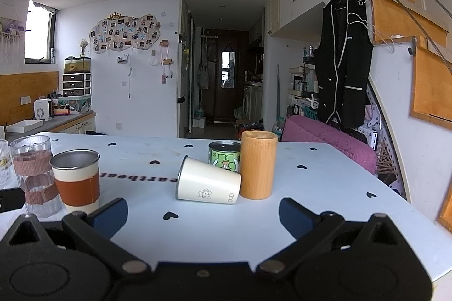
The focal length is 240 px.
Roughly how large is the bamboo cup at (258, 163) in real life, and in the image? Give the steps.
Physical size ≈ 12.8 cm
Opposite edges: (256, 199), (260, 131)
Size in pixels = √((260 − 256)² + (199 − 131)²) = 68 px
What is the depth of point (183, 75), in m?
2.951
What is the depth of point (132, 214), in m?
0.359
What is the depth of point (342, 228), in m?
0.075
